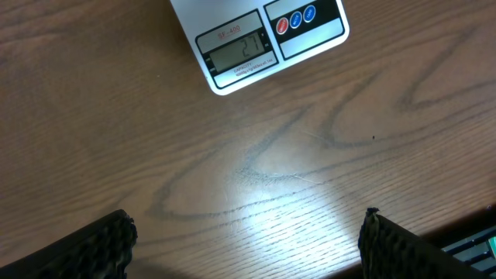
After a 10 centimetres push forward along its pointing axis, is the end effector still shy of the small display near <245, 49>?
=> Yes
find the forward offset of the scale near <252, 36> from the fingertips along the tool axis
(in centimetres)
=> 19.4
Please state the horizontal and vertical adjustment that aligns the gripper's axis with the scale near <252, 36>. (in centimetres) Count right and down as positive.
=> [0.3, -5.5]
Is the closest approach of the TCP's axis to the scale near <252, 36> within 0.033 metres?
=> No
